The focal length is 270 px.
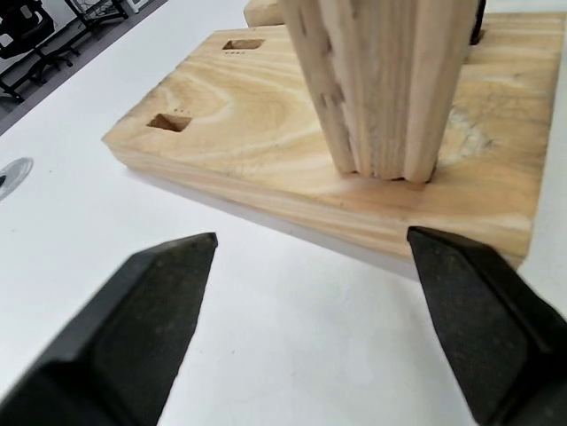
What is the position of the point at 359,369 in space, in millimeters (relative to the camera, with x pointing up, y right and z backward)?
(-59, 27, -110)

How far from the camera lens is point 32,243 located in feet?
0.720

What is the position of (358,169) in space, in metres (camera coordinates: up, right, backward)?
(0.026, 0.029, -0.121)

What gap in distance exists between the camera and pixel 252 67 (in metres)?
0.210

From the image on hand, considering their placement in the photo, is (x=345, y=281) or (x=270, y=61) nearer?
(x=345, y=281)

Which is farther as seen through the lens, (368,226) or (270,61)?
(270,61)

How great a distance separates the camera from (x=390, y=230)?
11.5 cm

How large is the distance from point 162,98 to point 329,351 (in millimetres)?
230

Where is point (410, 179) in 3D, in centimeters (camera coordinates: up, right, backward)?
(2.0, 4.9, -11.2)

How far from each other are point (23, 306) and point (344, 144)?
0.239 m

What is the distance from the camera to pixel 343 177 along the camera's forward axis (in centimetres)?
12.5

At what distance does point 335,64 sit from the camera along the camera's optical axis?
82 millimetres

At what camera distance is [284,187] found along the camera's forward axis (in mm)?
133

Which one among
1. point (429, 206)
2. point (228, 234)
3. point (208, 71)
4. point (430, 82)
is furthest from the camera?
point (208, 71)

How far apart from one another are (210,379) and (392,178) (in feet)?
0.401

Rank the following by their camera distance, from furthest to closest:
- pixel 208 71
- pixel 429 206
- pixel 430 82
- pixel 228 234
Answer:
pixel 208 71 > pixel 228 234 > pixel 429 206 > pixel 430 82

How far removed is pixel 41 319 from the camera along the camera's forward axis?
6.87 inches

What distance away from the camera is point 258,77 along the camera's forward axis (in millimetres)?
199

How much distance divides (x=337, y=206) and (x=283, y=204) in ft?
0.118

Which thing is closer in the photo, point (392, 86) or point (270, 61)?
point (392, 86)

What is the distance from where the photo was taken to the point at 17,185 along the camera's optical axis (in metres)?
0.283

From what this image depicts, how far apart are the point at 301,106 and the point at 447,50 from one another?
105mm

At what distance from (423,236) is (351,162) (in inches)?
1.93
